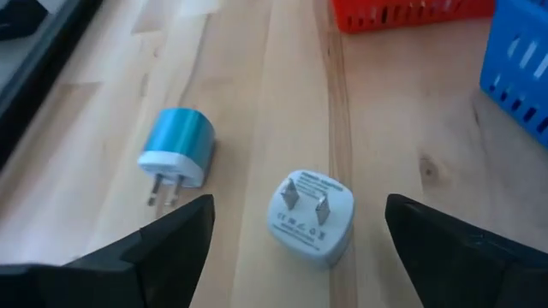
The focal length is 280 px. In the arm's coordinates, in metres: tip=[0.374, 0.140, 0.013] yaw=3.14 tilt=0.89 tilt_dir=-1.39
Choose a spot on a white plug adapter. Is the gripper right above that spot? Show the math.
White plug adapter: pixel (312, 216)
Where the gripper would land: (302, 204)
Offset right in the picture: about 0.004 m
Offset up in the picture: about -0.007 m
Picture right, in the arm's axes = (cos(yaw), sin(yaw)) = (cos(3.14), sin(3.14)) = (-1.000, 0.002)
Picture up, in the arm's axes = (-sin(yaw), cos(yaw)) = (-0.002, -1.000)
Move = offset right * picture right + offset up * picture up = 0.004 * (-1.000, 0.002) + (-0.007) * (-0.002, -1.000) = (-0.004, 0.007) m
Goal = tip + move = (0.374, 0.140) + (-0.004, 0.007) = (0.370, 0.147) m
Distance to move = sqrt((-0.004)^2 + 0.007^2) = 0.008 m
Lined up (within 0.02 m)? 0.008 < 0.02, so yes
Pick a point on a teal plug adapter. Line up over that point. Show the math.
Teal plug adapter: pixel (178, 150)
Where the gripper would land: (302, 204)
Offset right in the picture: about -0.060 m
Offset up in the picture: about 0.033 m
Picture right, in the arm's axes = (cos(yaw), sin(yaw)) = (cos(3.14), sin(3.14)) = (-1.000, 0.002)
Picture up, in the arm's axes = (-sin(yaw), cos(yaw)) = (-0.002, -1.000)
Move = offset right * picture right + offset up * picture up = -0.060 * (-1.000, 0.002) + 0.033 * (-0.002, -1.000) = (0.060, -0.033) m
Goal = tip + move = (0.374, 0.140) + (0.060, -0.033) = (0.434, 0.107) m
Distance to move = sqrt(0.060^2 + (-0.033)^2) = 0.068 m
Lined up to begin with (within 0.02 m)? 0.068 >= 0.02, so no
